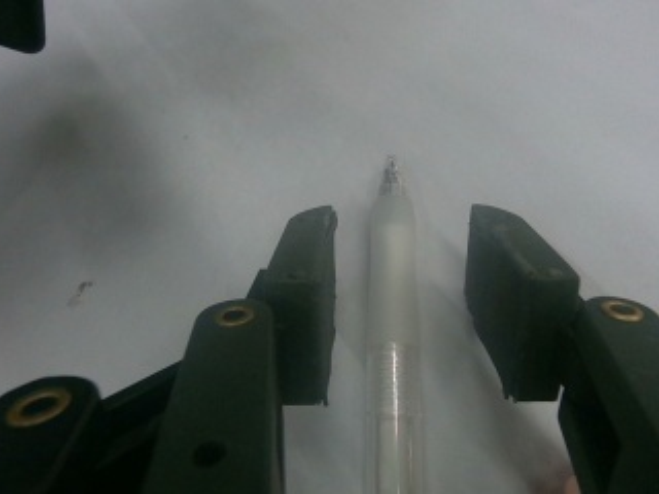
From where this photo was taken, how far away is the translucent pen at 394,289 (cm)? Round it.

Its depth is about 11 cm.

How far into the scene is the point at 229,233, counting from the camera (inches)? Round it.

Roughly 5 in from the viewpoint.

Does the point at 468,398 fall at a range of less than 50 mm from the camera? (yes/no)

No.

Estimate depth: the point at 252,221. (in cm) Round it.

About 13 cm from the camera.

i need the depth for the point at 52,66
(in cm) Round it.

I'd say 18 cm.

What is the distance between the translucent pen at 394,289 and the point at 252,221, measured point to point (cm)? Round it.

5 cm or so.

